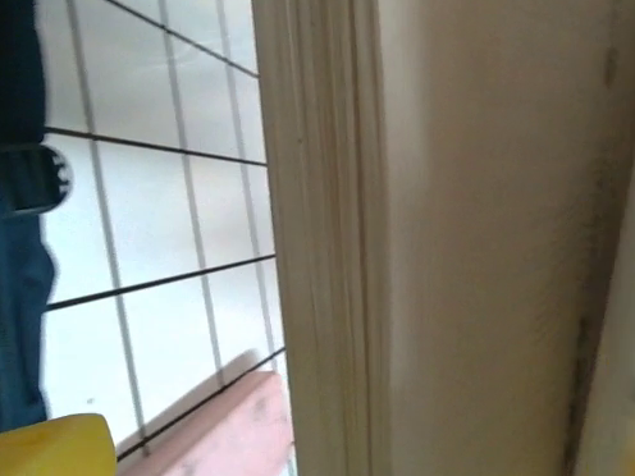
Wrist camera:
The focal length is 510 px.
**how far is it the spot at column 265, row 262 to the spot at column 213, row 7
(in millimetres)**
256

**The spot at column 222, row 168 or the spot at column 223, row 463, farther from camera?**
spot at column 222, row 168

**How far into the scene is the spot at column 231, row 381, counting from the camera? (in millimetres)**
438

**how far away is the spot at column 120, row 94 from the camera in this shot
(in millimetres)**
360

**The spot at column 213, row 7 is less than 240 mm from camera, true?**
No

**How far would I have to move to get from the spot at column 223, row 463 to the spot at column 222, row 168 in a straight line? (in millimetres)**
255

